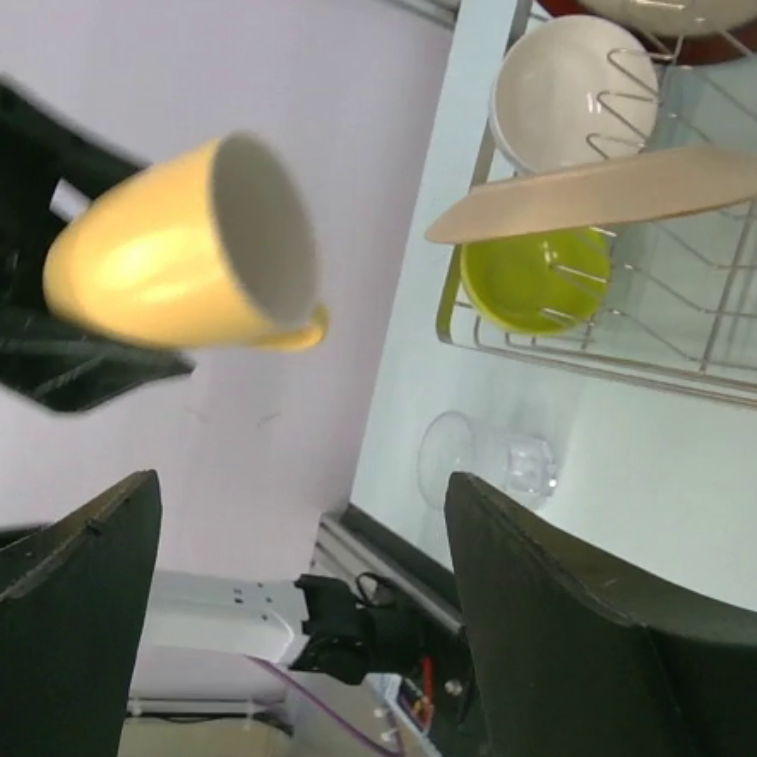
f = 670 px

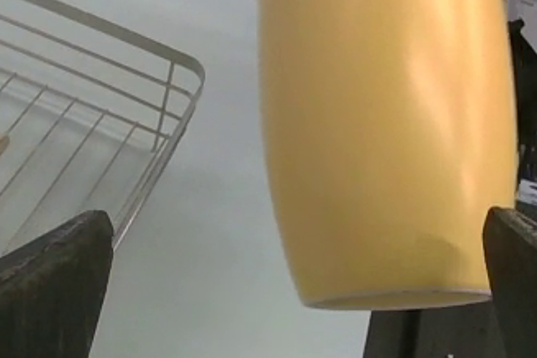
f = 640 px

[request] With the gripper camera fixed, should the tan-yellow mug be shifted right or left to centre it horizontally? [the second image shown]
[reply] left
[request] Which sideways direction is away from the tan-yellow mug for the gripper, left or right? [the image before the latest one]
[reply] right
